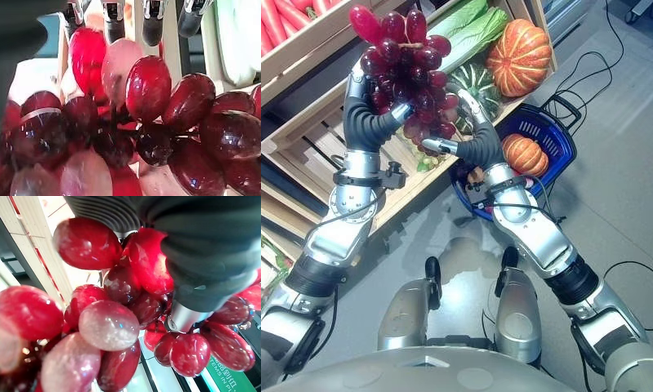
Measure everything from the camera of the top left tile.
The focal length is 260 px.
Estimate, in the real 3D scene, the distance from the spot at [221, 69] to the spot at [150, 150].
[A] 29.0 in
[B] 13.5 in
[C] 42.5 in
[D] 19.8 in
Answer: D
Quick one: depth of the spot at [220, 74]?
[A] 10.5 in
[B] 21.6 in
Answer: B
Distance of the spot at [221, 69] from camera < 50 in?
[A] No
[B] Yes
Answer: B
